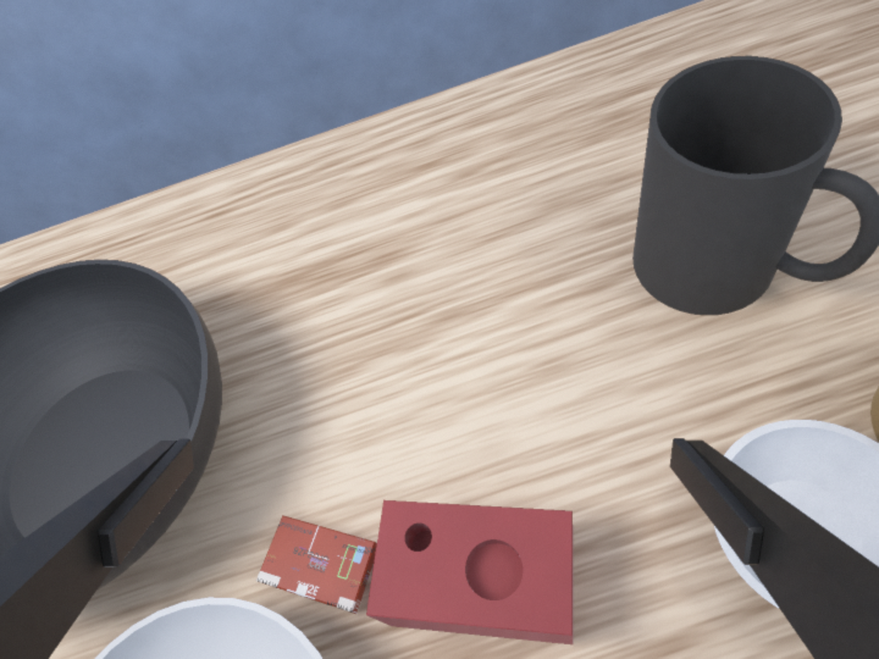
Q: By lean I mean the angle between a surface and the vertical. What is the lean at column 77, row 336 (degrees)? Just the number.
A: 44
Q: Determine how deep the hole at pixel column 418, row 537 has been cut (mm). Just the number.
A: 16
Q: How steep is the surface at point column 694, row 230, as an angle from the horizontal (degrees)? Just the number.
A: 90
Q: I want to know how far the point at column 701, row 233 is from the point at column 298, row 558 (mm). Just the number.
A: 268
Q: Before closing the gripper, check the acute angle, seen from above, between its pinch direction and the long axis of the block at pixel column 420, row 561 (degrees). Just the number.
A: 6
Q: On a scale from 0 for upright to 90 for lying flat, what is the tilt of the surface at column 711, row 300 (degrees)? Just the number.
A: 0
